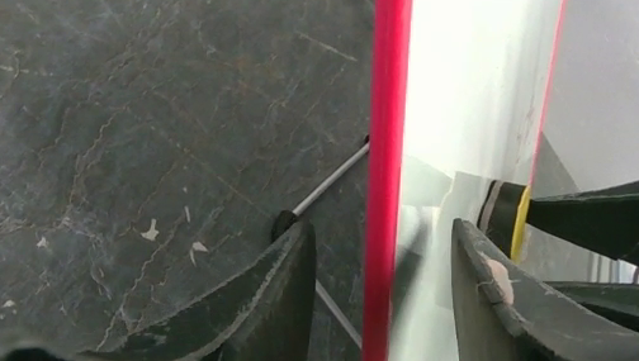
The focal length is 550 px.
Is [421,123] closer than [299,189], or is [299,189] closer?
[421,123]

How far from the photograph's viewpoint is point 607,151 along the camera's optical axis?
0.751 meters

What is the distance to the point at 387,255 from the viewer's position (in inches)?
4.49

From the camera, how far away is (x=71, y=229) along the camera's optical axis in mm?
239

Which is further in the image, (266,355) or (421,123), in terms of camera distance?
(421,123)

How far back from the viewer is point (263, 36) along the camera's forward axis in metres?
0.381

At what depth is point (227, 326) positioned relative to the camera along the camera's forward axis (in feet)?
0.272

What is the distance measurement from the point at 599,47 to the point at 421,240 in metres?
0.694

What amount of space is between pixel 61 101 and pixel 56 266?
7.6 centimetres

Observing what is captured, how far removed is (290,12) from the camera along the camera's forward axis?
0.417 m

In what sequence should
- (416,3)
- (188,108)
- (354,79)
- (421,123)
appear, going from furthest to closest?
(354,79), (188,108), (421,123), (416,3)

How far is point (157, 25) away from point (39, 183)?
0.121 meters

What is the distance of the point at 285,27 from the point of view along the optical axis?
40.5 centimetres

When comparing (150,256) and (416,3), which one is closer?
(416,3)

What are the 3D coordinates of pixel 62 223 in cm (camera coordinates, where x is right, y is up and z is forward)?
(-10.3, -1.7, 23.7)

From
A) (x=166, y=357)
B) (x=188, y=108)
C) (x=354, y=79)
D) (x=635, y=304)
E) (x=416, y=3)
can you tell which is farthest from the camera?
(x=354, y=79)

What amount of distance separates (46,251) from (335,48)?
278 mm

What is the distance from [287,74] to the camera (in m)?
0.384

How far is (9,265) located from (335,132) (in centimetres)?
22.6

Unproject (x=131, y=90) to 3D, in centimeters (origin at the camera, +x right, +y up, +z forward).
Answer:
(-9.3, 4.5, 28.8)

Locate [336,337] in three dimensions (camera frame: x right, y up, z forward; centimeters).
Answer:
(1.1, -8.9, 31.3)

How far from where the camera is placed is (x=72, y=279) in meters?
0.231

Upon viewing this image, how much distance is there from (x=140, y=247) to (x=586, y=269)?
569mm
